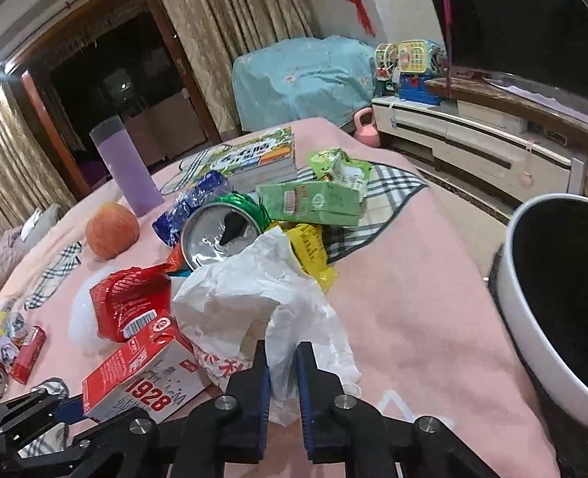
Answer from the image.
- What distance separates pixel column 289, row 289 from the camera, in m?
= 0.126
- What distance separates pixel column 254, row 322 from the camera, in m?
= 0.125
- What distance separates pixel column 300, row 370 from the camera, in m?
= 0.095
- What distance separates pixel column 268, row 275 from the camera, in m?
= 0.133
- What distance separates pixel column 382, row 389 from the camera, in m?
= 0.127
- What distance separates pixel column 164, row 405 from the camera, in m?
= 0.139
